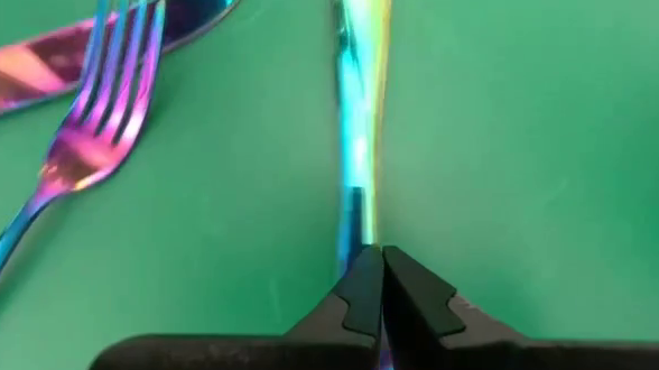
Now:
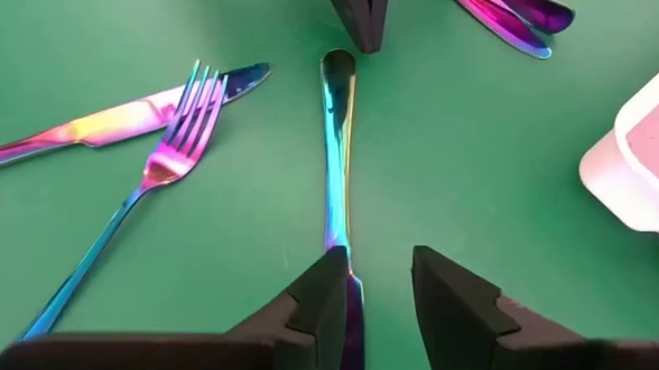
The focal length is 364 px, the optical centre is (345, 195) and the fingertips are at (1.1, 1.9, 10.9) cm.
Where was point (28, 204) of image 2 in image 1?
out of view
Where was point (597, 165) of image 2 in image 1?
out of view
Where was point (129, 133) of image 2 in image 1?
[11, 104]
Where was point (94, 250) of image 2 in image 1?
out of view
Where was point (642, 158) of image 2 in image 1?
out of view
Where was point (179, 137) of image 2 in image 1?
[96, 114]
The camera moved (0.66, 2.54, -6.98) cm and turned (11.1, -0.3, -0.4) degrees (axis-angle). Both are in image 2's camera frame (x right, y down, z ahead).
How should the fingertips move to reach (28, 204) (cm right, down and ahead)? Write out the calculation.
Match in image 1: out of view, so can't triangulate
Depth ≈ 18.1 cm
Right of the camera ≈ -16.0 cm
Down from the camera ≈ 0.5 cm
Offset = (right, down, depth) - fingertips = (-16.0, 0.5, 18.1) - (1.1, 1.9, 10.9) = (-17.1, -1.4, 7.2) cm
Would closing now pinch that exact spot? no
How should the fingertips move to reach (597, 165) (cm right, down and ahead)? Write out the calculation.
Match in image 1: out of view, so can't triangulate
Depth ≈ 16.5 cm
Right of the camera ≈ 11.6 cm
Down from the camera ≈ -1.4 cm
Offset = (right, down, depth) - fingertips = (11.6, -1.4, 16.5) - (1.1, 1.9, 10.9) = (10.5, -3.3, 5.6) cm
Would closing now pinch that exact spot? no
